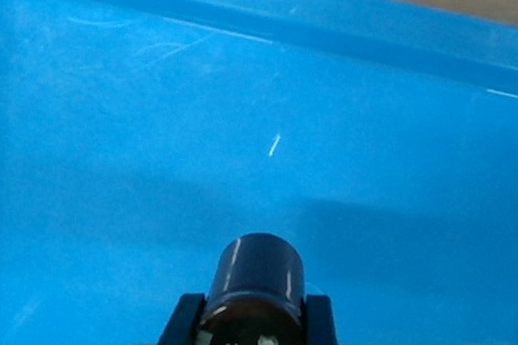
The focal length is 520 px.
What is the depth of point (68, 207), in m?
0.231
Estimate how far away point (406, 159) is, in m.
0.213
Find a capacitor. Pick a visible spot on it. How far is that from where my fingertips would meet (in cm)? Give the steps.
Where the fingertips would meet: at (253, 343), depth ≈ 16.4 cm
Capacitor: at (256, 294), depth ≈ 13.6 cm
Ahead = object depth - fingertip depth = 13.6 - 16.4 = -2.8 cm
Right of the fingertips ≈ 0.3 cm
Down from the fingertips ≈ -2.4 cm
Total distance = √(ahead² + right² + down²) = √((-2.8)² + 0.3² + (-2.4)²) = 3.7 cm
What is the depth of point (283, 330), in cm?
13.3
